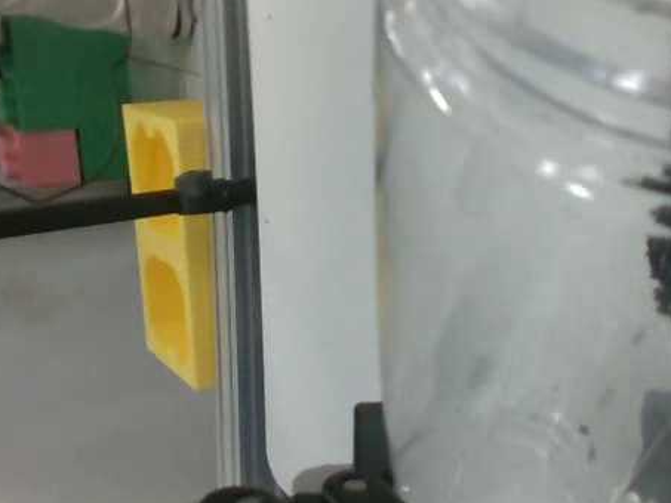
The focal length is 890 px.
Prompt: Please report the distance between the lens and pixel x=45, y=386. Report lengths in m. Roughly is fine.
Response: 1.33

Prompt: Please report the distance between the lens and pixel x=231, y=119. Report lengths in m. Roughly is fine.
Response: 0.84

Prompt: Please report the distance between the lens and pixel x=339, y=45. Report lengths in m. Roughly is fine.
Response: 0.59

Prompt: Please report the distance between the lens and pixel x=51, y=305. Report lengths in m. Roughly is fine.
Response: 1.60

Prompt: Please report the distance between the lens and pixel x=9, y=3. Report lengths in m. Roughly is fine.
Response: 1.71

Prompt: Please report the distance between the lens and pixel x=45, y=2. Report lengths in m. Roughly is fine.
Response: 1.75

